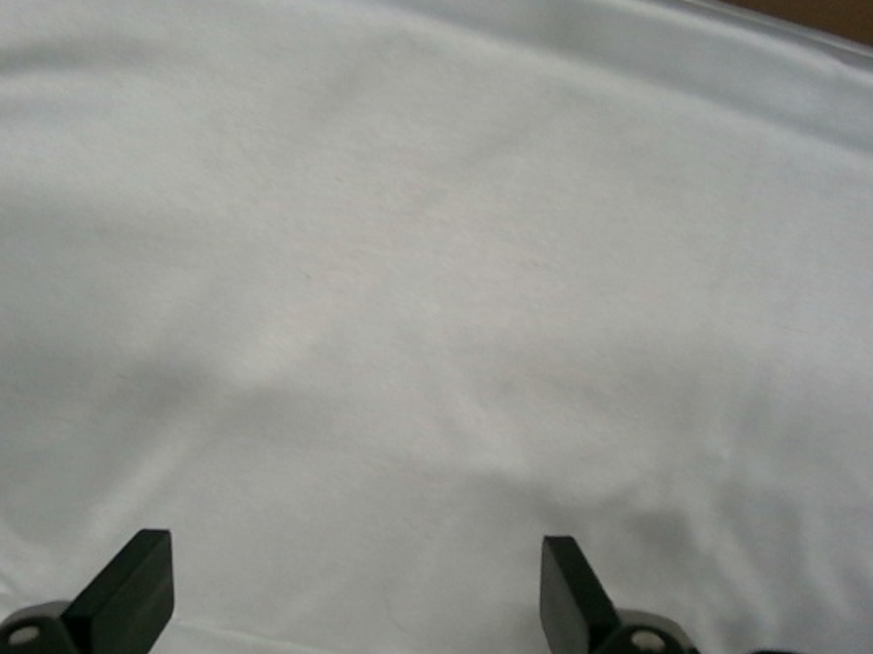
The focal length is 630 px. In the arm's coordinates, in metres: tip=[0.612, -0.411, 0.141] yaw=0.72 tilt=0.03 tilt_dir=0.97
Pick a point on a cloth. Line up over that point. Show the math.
Cloth: at (365, 262)
Where the gripper would land: (369, 431)
Offset right in the image: about 0.000 m
Offset up in the image: about 0.081 m
Image right, in the arm's axes = (cos(yaw), sin(yaw)) = (cos(0.72), sin(0.72)) = (0.752, 0.659)
Image up, in the arm's axes = (-sin(yaw), cos(yaw)) = (-0.659, 0.752)
Move = offset right * image right + offset up * image up = 0.000 * (0.752, 0.659) + 0.081 * (-0.659, 0.752) = (-0.053, 0.061) m
Target = tip + move = (0.612, -0.411) + (-0.053, 0.061) = (0.559, -0.350) m
Length of the move = sqrt((-0.053)^2 + 0.061^2) = 0.081 m
Lined up already (within 0.02 m)? 0.081 >= 0.02, so no
